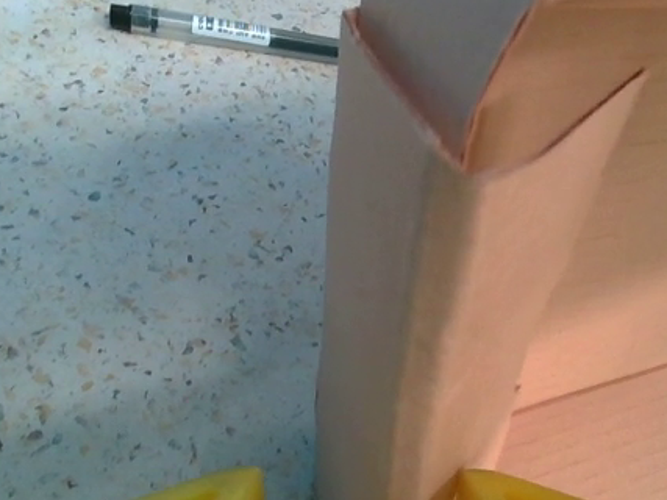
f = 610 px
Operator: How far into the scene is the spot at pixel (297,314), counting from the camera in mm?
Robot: 160 millimetres
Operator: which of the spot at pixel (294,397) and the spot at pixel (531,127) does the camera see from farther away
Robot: The spot at pixel (294,397)
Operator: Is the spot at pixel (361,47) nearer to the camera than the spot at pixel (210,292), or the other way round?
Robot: The spot at pixel (361,47)
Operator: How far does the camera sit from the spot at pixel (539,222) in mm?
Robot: 68 millimetres
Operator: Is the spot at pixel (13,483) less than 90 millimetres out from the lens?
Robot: No
